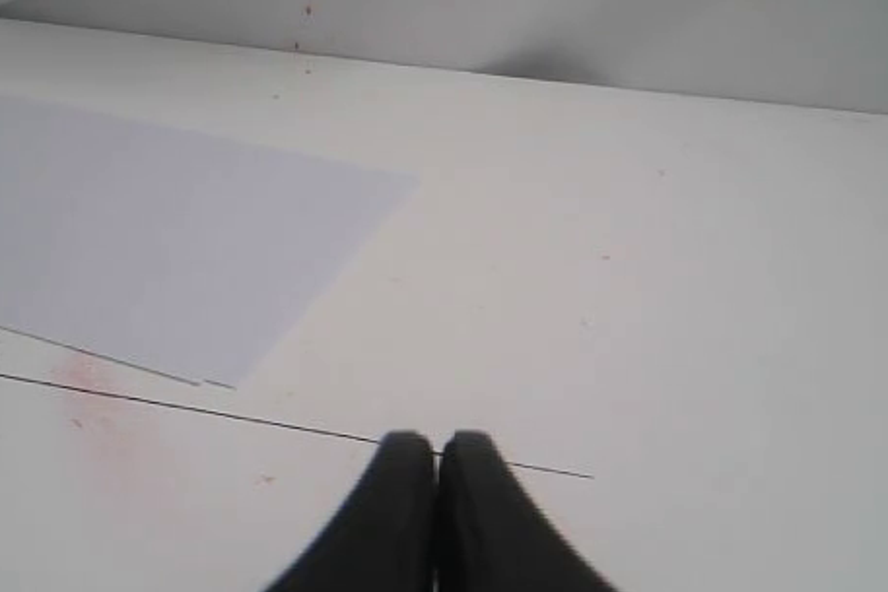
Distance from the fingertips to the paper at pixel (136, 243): 411 mm.
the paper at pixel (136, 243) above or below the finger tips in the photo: Above.
